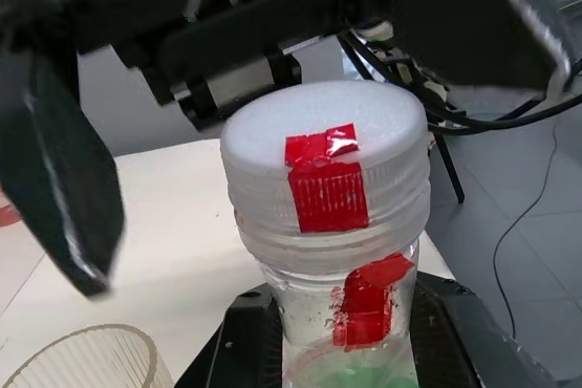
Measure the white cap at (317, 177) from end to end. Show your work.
True size ≈ 3.3 cm
Edges: (229, 189), (428, 164)
Apparent size = √((428 - 229)² + (189 - 164)²) = 201 px
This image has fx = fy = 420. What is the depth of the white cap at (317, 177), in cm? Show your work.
Depth = focal length · true size / apparent size = 420 · 3.3 / 201 = 6.9 cm
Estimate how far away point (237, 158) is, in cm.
6.4
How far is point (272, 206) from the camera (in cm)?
6.4
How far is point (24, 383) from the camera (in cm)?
18.6
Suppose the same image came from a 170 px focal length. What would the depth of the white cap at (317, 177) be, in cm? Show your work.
Depth = focal length · true size / apparent size = 170 · 3.3 / 201 = 2.8 cm
